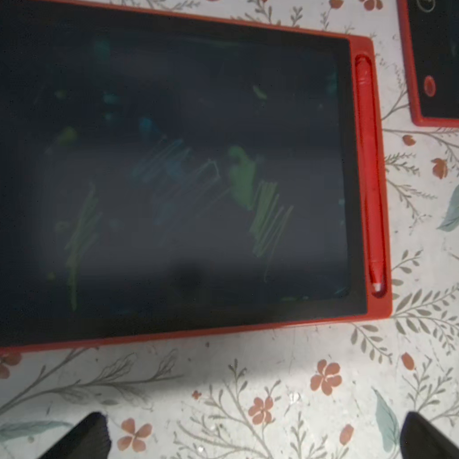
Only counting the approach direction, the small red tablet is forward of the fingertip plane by 70 millimetres.
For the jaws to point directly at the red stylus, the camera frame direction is up.
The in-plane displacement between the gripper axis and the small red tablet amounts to 62 millimetres to the left and 58 millimetres up.
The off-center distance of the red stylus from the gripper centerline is 63 millimetres to the right.
